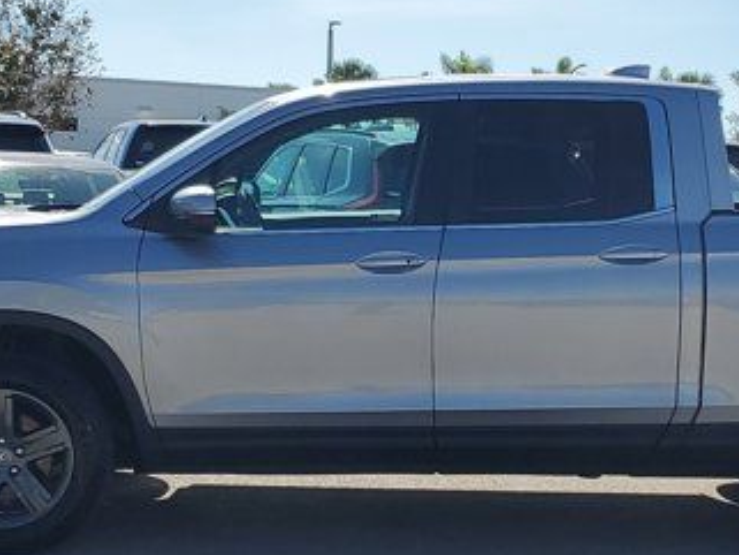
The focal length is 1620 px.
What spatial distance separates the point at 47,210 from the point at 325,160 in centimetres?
127

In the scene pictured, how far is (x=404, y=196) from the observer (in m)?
6.62

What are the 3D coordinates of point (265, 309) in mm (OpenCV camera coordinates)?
(-407, 128, 6455)

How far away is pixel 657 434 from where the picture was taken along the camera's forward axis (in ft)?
21.3

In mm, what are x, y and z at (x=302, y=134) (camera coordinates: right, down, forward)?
(-270, -582, 6693)

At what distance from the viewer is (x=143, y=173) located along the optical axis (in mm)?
6758

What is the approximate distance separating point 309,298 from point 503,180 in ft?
3.07

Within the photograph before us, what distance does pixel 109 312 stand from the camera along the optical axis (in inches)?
256

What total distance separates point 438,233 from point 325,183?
1.77ft

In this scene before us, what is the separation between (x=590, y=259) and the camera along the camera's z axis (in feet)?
21.1

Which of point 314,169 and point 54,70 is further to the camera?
point 54,70

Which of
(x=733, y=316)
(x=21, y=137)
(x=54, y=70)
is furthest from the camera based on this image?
(x=54, y=70)

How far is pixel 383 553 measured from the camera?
6743mm

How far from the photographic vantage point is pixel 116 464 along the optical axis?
22.2 ft

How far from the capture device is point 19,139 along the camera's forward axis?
15258mm

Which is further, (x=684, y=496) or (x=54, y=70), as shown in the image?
(x=54, y=70)

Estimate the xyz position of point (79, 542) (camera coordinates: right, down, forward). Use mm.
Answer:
(-1221, 1119, 6918)

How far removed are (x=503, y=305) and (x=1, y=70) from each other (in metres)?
24.6

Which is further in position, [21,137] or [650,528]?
[21,137]

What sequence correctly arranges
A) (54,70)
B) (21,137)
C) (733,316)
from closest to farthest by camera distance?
(733,316)
(21,137)
(54,70)

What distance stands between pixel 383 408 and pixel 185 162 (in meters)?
1.28

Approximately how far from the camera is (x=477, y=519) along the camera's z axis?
742cm

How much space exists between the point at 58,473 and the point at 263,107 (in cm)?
171
